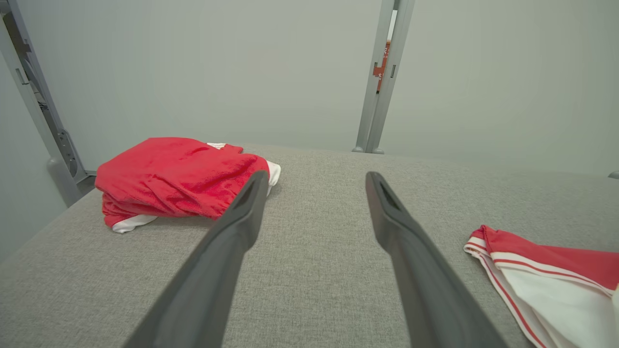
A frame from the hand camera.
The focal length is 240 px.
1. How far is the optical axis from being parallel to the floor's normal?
56 deg
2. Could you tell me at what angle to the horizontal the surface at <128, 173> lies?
18 deg
